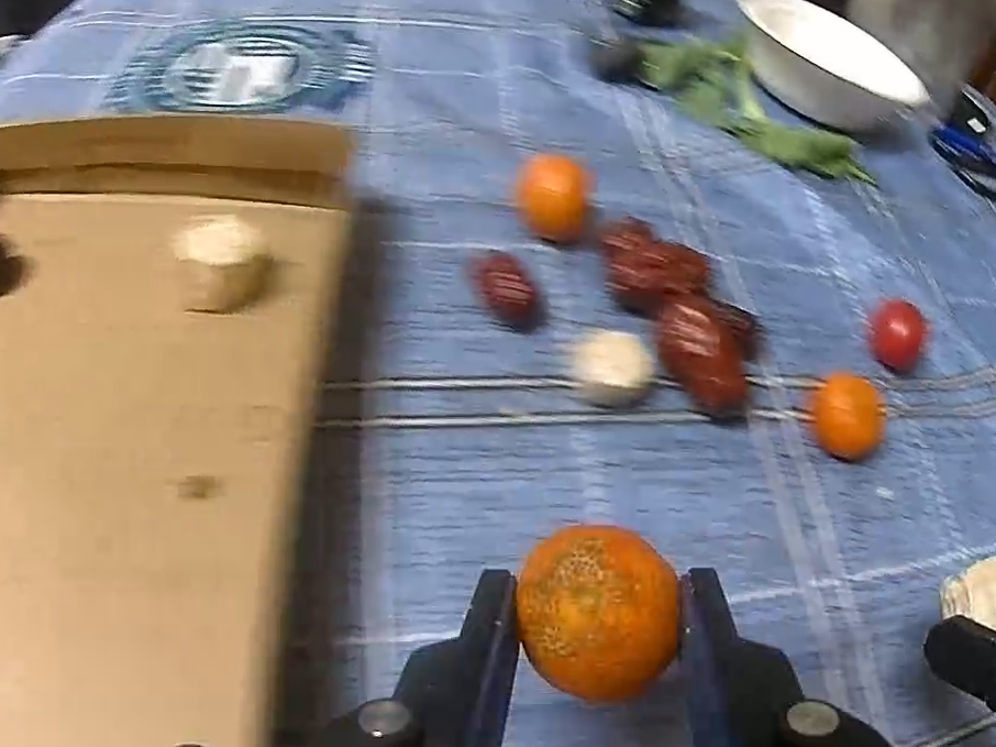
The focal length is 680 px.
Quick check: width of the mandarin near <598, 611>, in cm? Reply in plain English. To fit around the mandarin near <598, 611>, the fingers should spread 2.7 centimeters.
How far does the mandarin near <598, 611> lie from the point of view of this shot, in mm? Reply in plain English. In this image, the depth of the mandarin near <598, 611> is roughly 103 millimeters.
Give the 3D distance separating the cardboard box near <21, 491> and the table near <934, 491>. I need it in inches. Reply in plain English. The cardboard box near <21, 491> and the table near <934, 491> sit about 13.2 inches from each other.
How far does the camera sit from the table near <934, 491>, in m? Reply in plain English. Along the camera's viewing axis, the table near <934, 491> is 0.256 meters out.
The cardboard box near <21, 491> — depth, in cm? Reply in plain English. Looking through the camera, the cardboard box near <21, 491> is about 15.0 centimeters away.
